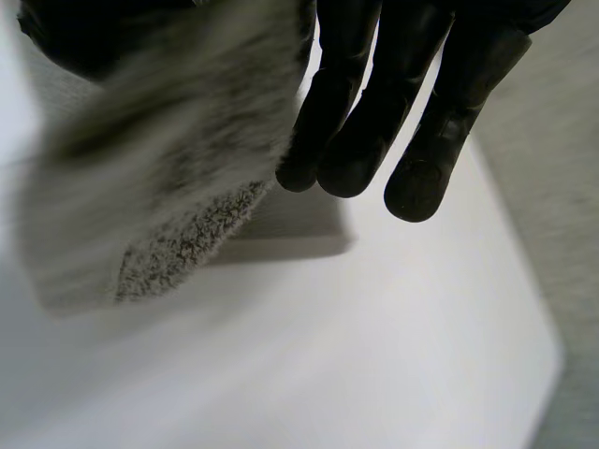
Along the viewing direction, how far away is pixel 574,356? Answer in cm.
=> Roughly 59.7 centimeters.
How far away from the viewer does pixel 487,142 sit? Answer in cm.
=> Roughly 61.7 centimeters.
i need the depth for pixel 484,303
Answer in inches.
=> Roughly 19.0 inches.
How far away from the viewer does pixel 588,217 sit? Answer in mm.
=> Roughly 543 millimeters.
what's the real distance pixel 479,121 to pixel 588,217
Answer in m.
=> Roughly 0.219 meters.
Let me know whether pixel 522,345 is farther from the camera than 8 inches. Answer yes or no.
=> Yes.
